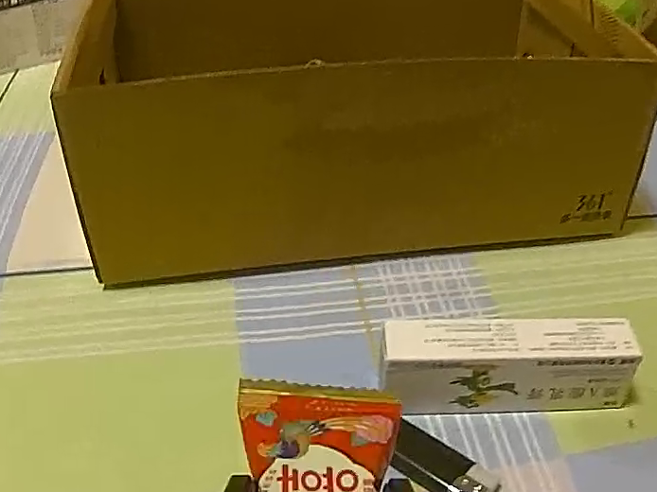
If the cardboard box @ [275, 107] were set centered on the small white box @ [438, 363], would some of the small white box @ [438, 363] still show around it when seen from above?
No

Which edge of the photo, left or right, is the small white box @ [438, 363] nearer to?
Right

